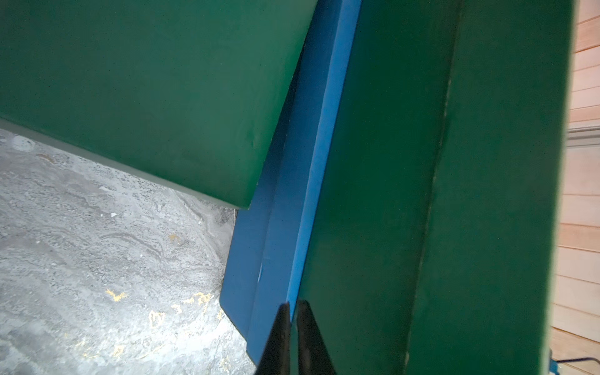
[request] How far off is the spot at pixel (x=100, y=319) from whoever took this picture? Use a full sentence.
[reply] Seen from the camera, the spot at pixel (x=100, y=319) lies at a depth of 0.180 m.
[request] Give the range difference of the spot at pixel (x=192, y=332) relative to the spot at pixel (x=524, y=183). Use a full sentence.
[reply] Seen from the camera, the spot at pixel (x=192, y=332) lies further off than the spot at pixel (x=524, y=183) by about 0.162 m.
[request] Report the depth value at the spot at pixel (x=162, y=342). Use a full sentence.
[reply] Seen from the camera, the spot at pixel (x=162, y=342) lies at a depth of 0.209 m.
